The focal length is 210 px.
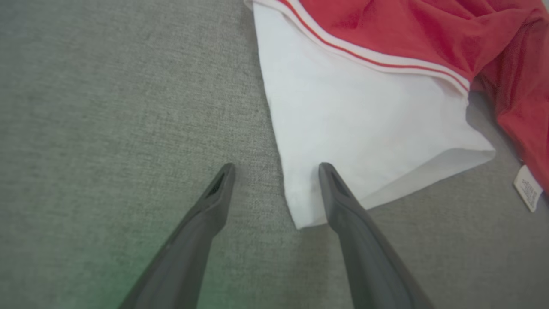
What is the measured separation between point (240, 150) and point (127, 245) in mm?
61

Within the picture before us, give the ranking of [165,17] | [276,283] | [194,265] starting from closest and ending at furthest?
[194,265] → [276,283] → [165,17]

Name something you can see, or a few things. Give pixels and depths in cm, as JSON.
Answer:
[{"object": "white sleeve", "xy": [365, 119], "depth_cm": 13.0}]

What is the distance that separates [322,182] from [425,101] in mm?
103

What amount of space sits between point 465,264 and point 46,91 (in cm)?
23.9

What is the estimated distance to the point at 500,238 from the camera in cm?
13.5

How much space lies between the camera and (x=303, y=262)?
3.85 inches

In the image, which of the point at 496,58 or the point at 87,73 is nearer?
the point at 87,73

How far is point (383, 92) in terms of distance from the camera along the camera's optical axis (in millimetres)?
140

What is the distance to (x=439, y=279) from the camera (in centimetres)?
11.3

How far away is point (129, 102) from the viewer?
3.74 inches

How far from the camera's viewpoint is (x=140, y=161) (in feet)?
0.292

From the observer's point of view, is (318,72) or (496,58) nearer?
(318,72)

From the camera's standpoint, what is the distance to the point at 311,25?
0.447 ft

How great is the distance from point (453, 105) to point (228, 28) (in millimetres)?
159

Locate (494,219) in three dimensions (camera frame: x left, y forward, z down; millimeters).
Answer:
(-154, 138, 39)

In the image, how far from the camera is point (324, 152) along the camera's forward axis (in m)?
0.119

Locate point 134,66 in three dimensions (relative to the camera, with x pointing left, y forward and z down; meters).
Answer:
(0.070, 0.101, -0.049)
